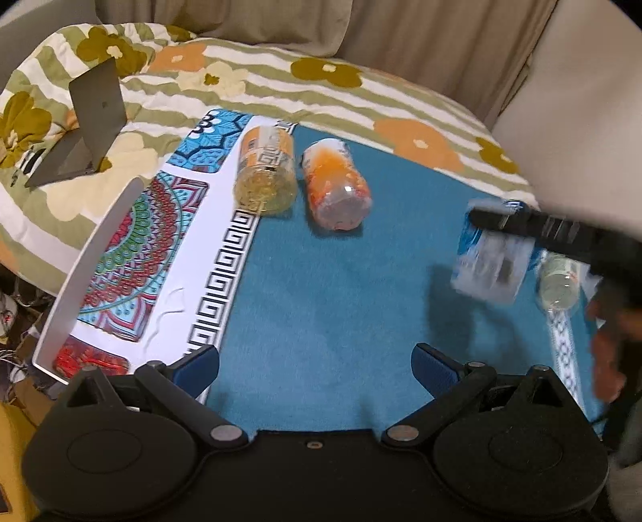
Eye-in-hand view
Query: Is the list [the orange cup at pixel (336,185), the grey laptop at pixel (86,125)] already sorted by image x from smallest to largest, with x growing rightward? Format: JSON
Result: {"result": "no"}
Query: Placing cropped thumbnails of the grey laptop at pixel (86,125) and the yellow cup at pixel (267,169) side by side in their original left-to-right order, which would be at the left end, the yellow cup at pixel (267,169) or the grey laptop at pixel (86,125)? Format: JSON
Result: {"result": "the grey laptop"}
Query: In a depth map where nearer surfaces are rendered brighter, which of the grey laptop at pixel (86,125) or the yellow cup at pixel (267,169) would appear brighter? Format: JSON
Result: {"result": "the yellow cup"}
